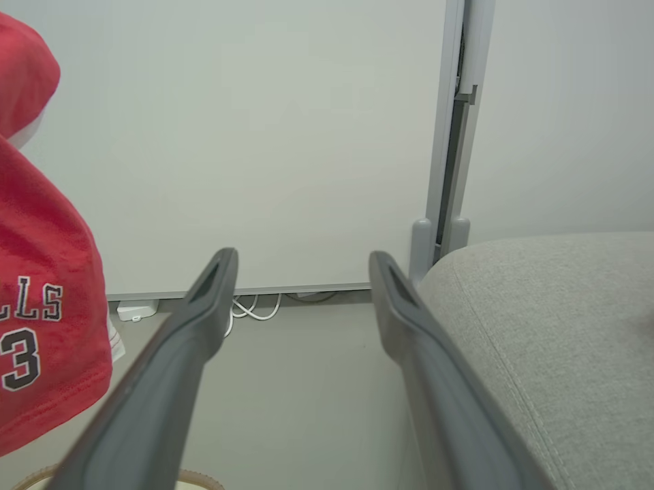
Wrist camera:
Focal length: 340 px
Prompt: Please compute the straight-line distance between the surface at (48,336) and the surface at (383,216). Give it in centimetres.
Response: 62.0 centimetres.

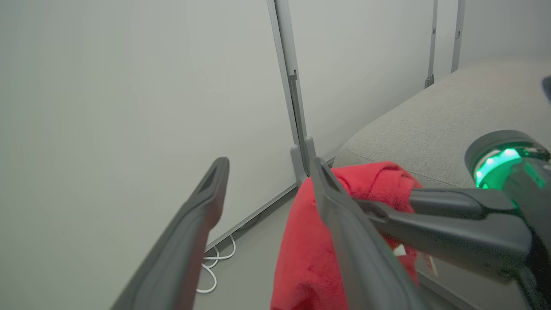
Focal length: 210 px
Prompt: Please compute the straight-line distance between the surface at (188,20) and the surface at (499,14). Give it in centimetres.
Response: 138.2 centimetres.

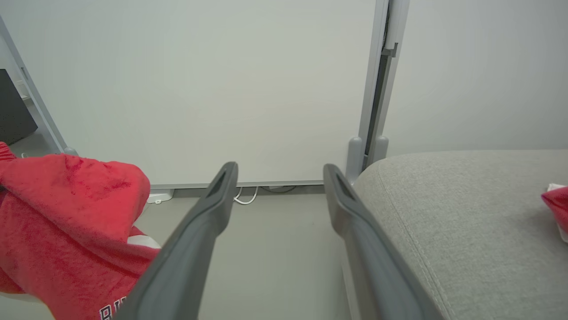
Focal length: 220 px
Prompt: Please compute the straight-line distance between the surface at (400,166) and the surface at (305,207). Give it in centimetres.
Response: 44.8 centimetres.

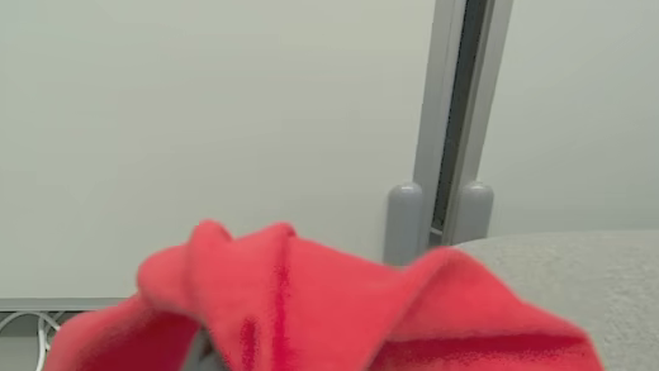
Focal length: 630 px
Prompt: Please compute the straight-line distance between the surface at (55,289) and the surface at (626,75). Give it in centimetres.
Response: 69.1 centimetres.

